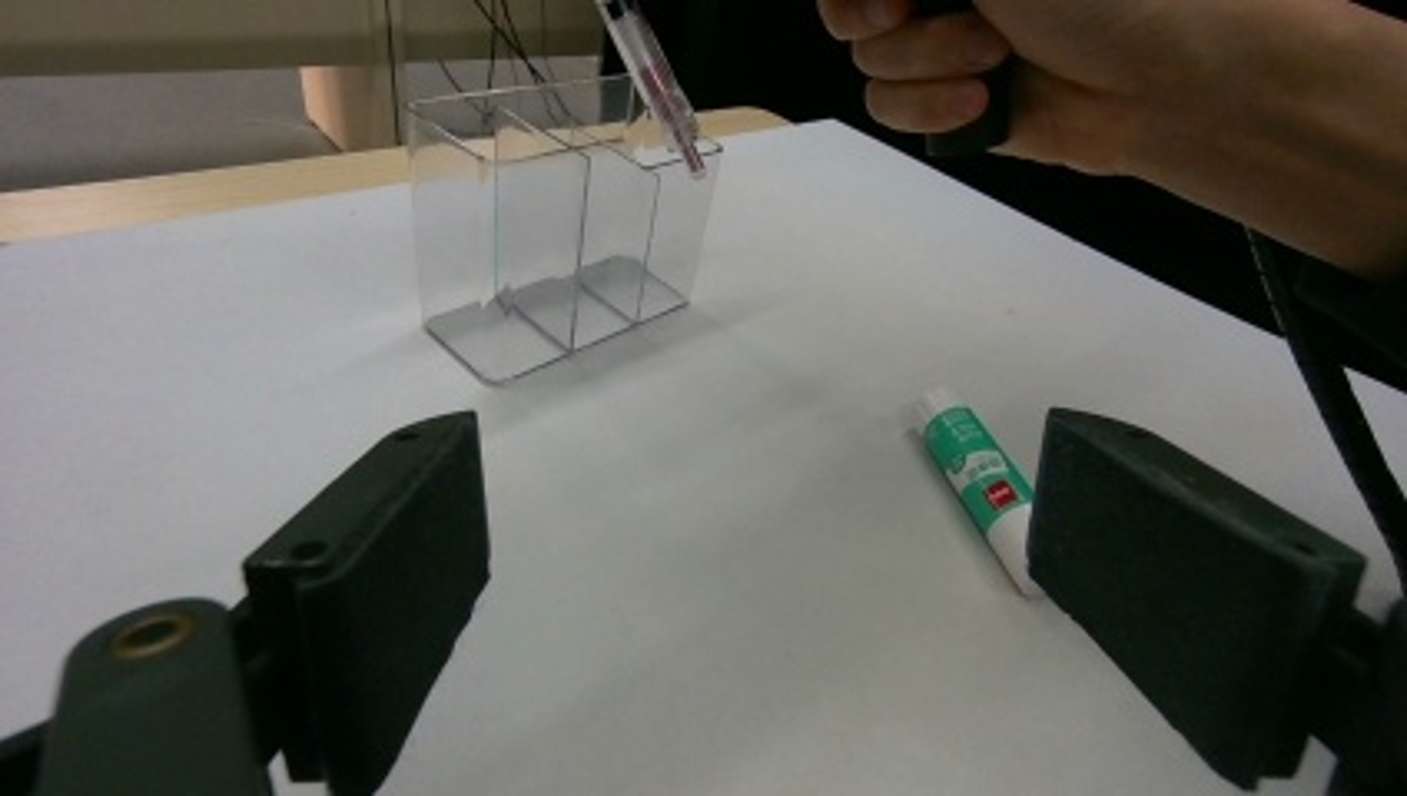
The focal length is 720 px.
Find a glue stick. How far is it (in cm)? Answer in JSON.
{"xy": [980, 469], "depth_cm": 28.9}
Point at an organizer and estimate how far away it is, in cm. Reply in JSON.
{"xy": [565, 207], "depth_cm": 27.8}
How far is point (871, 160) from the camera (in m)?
0.615
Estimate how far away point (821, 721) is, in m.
0.218
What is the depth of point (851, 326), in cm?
39.8
